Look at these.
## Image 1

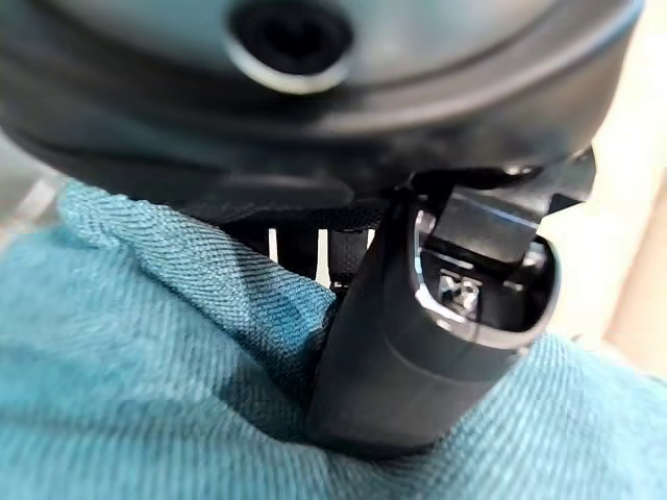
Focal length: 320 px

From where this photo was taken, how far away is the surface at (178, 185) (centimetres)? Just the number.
6
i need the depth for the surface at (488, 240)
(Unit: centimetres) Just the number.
7
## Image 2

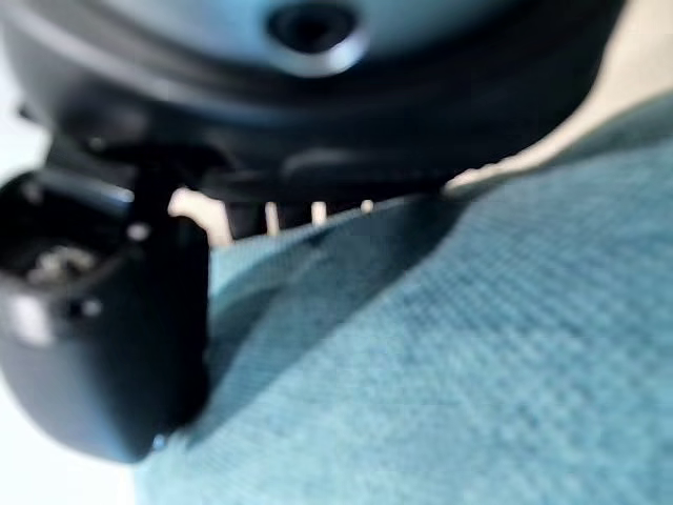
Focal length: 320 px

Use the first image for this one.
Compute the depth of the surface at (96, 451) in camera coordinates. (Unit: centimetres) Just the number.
6
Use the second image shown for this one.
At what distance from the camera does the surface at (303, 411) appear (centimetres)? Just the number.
8
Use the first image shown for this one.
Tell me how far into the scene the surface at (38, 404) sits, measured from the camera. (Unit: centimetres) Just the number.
6
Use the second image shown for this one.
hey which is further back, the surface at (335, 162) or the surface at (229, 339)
surface at (229, 339)
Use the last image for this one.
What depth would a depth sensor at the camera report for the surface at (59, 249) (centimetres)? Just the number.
6
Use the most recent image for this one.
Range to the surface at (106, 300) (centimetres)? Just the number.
6
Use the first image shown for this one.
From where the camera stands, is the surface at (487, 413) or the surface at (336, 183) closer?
surface at (336, 183)
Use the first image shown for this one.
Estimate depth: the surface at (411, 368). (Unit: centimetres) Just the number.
7
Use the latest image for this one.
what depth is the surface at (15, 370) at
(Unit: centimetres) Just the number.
7
